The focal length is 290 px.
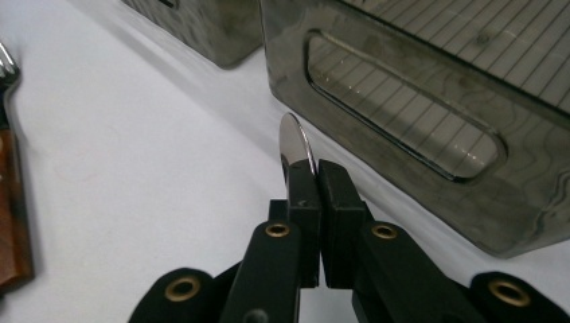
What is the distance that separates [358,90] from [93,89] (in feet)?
0.57

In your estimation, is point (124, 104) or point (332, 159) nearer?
point (332, 159)

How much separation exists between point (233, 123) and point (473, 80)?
124mm

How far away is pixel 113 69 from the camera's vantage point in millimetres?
205

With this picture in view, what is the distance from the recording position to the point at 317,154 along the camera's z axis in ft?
0.52

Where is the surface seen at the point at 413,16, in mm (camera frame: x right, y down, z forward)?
(93, -105, 211)

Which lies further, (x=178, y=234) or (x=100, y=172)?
(x=100, y=172)

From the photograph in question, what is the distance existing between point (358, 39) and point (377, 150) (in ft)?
0.17

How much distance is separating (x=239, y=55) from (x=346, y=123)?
0.311 ft

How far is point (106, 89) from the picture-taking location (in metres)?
0.20

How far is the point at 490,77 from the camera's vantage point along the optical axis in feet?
0.25

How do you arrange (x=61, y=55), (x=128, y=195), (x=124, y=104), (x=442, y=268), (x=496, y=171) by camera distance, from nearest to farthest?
(x=496, y=171)
(x=442, y=268)
(x=128, y=195)
(x=124, y=104)
(x=61, y=55)

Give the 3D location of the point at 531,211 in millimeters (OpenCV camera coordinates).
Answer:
(82, 17, 96)

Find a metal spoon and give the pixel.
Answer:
(293,143)

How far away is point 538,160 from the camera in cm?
8.3

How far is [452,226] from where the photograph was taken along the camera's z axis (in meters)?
0.13

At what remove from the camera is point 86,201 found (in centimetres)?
15.3

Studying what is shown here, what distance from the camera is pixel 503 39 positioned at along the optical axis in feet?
0.63
